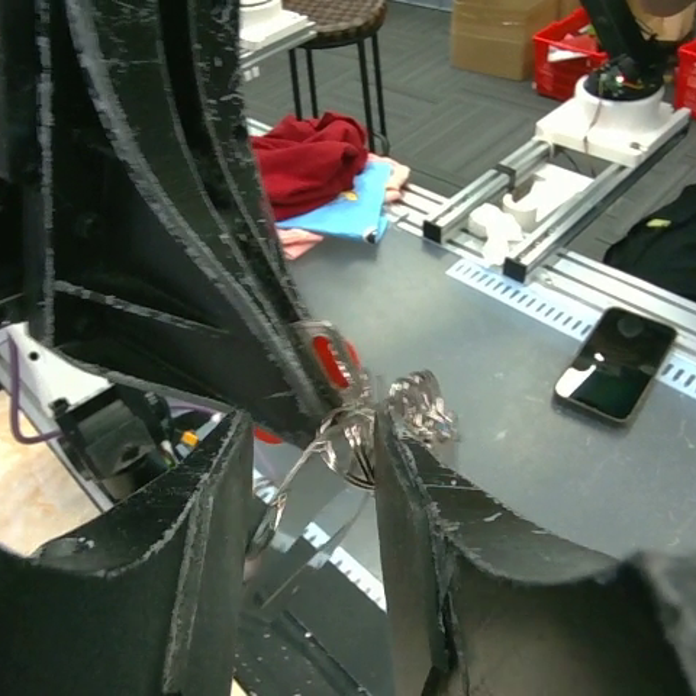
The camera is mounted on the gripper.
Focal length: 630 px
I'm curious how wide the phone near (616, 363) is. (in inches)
Something like 2.8 in.

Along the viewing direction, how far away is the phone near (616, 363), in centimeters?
It's roughly 62.3 cm from the lens.

